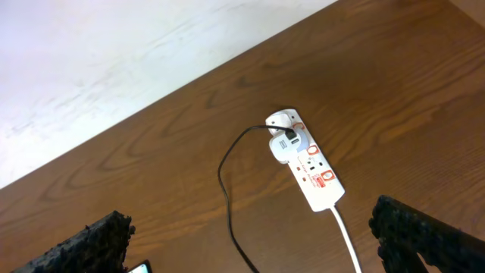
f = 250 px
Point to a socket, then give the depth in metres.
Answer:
314,178, 0.44 m
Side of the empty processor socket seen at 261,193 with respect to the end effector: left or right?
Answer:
I can't find the empty processor socket in this picture.
